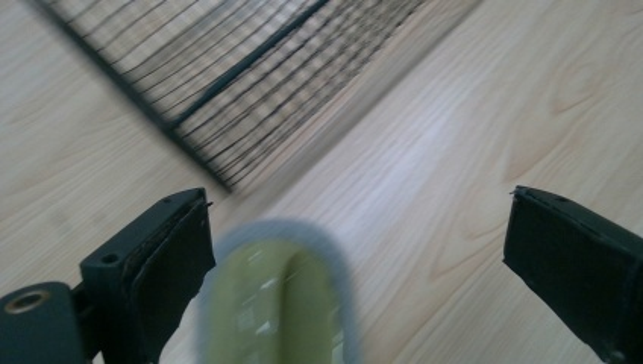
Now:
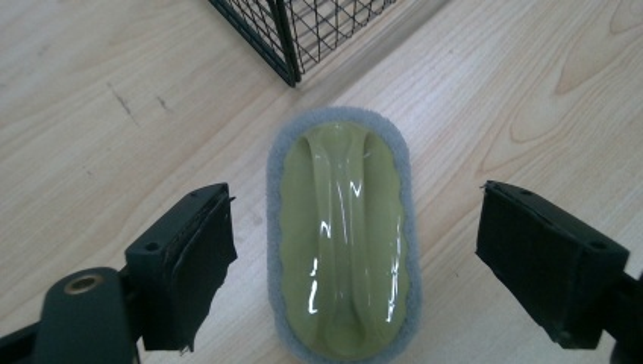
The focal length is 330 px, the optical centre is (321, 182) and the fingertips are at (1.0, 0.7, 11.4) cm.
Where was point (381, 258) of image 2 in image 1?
out of view
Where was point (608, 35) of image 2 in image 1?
[551, 115]
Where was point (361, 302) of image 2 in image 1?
out of view
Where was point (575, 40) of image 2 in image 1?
[518, 122]
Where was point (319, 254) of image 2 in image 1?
out of view
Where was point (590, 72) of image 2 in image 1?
[540, 153]
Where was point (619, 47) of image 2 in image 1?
[565, 126]
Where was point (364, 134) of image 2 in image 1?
[290, 255]
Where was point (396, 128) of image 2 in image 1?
[335, 235]
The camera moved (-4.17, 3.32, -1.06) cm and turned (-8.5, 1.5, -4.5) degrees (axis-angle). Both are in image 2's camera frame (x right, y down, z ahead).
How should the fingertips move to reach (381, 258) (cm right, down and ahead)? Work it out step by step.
Same point in image 1: out of view, so can't triangulate
Estimated depth ~ 15.3 cm
Right of the camera = (x - centre x) * depth / focal length = (381 - 321) * 15.3 / 330 = 2.8 cm
Down from the camera = (y - centre y) * depth / focal length = (258 - 182) * 15.3 / 330 = 3.5 cm
From the fingertips = (right, down, depth) - fingertips = (2.8, 3.5, 15.3) - (1.0, 0.7, 11.4) = (1.8, 2.8, 3.9) cm
Would the fingertips close on that exact spot? no
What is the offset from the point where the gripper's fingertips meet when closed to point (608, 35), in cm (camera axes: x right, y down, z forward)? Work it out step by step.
Same point in image 1: (551, 115)
Lens distortion: small
Corrected for the turn = (551, 115) rotated by (8.5, -1.5, 4.5) degrees = (553, 83)
Disparity in x = 553 - 608 = -55 px
Pixels from centre = 553 - 321 = 232 px
Depth = (focal length * move right - pixels from centre * move ahead) / disparity = (330 * (-4.17) - 232 * (-1.06)) / (-55) = (-1376.1 - (-245.92)) / (-55) = -1130.18 / (-55) = 20.5 cm
Right of the camera ~ 18.0 cm
Down from the camera ~ -9.2 cm
From the fingertips = (right, down, depth) - fingertips = (18.0, -9.2, 20.5) - (1.0, 0.7, 11.4) = (17.0, -9.9, 9.1) cm
Would the fingertips close on that exact spot? no
